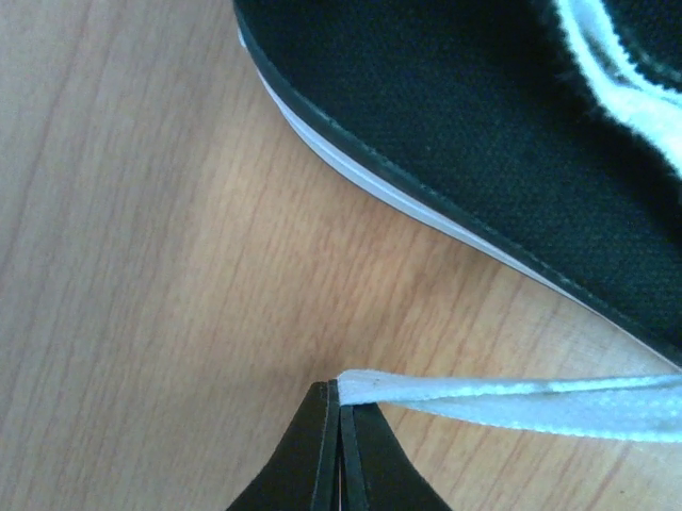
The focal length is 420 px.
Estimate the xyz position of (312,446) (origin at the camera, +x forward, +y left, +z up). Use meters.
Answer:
(0.065, 0.004, -0.029)

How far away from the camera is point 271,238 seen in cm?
9.7

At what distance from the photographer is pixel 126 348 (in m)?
0.11

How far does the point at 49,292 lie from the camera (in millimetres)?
109

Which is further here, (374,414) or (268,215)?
(268,215)

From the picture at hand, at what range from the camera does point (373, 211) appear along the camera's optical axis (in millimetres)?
93

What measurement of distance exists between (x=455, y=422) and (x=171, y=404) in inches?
2.83

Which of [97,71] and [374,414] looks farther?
[97,71]

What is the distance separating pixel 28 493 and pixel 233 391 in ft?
0.25

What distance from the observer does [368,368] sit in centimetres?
9.8

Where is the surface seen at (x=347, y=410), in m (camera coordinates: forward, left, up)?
(0.078, -0.002, -0.029)

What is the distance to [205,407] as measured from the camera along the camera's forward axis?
10.7 cm

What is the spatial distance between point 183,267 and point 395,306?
2.05 inches

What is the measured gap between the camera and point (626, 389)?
89mm

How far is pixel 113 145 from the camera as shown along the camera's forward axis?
0.10 metres

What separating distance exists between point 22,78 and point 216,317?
0.250 feet

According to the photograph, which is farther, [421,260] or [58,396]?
[58,396]
